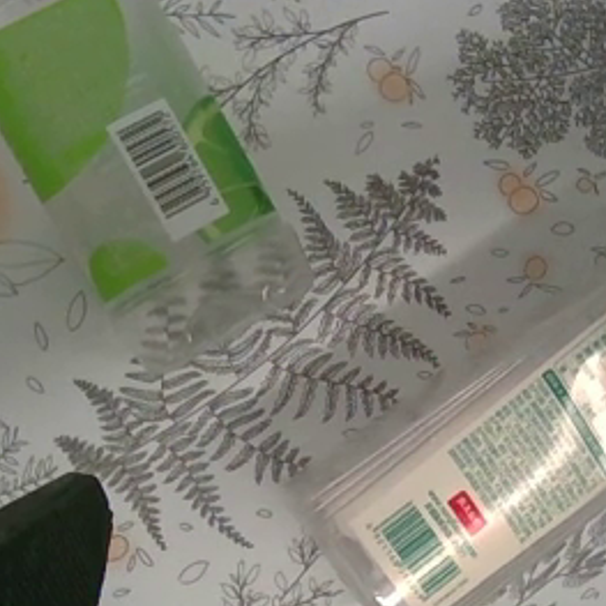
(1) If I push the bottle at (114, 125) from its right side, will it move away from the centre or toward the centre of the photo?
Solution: away from the centre
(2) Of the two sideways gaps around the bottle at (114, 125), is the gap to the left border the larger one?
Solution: no
